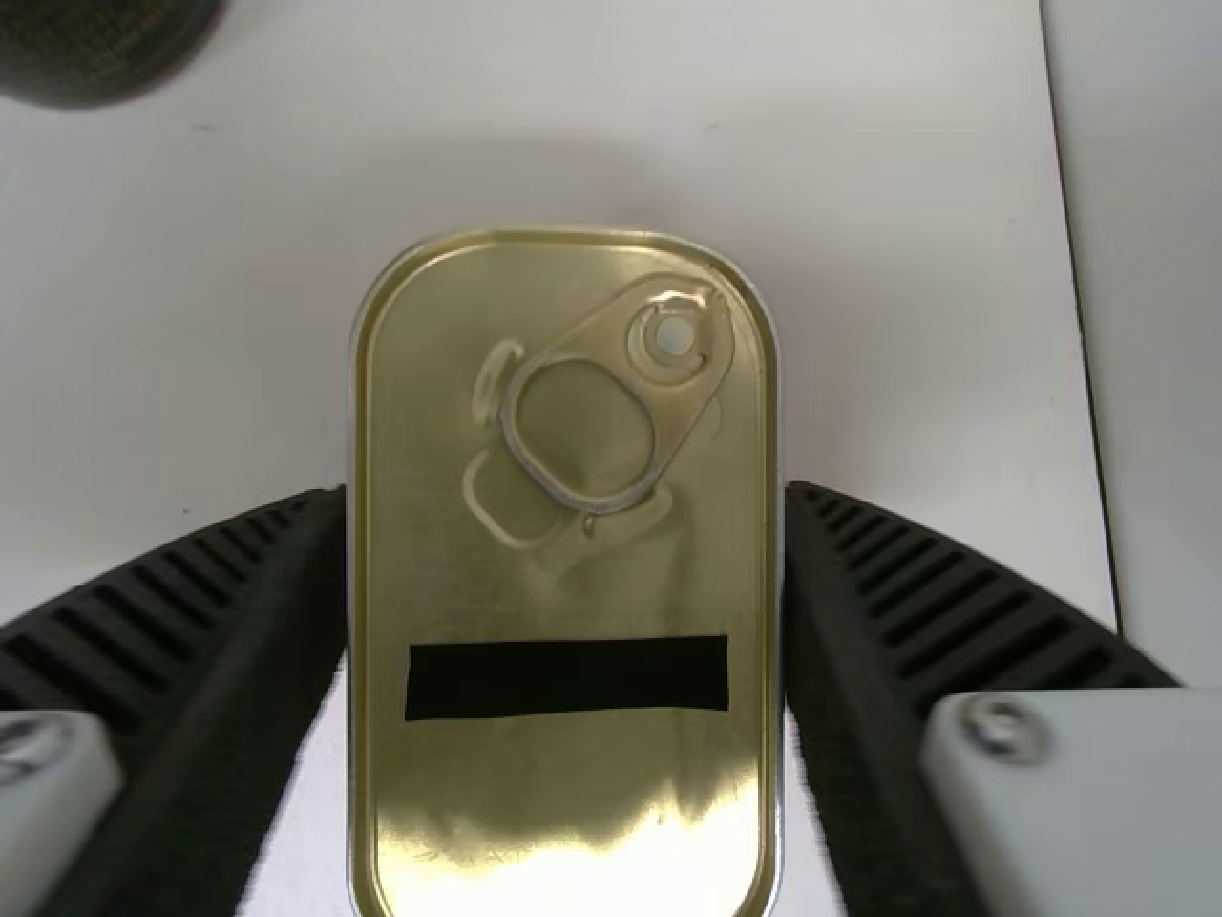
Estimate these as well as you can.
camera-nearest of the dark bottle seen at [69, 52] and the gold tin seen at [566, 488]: gold tin
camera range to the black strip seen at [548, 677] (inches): 3.6
